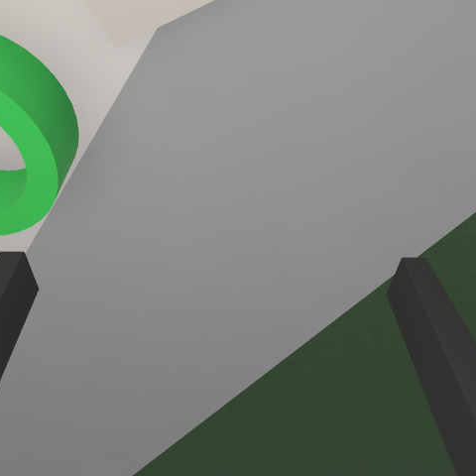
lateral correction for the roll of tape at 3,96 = 102 mm left.
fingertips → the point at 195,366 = 367 mm.
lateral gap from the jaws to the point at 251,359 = 37 mm right.
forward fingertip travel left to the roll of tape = 117 mm.
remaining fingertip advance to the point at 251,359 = 171 mm.
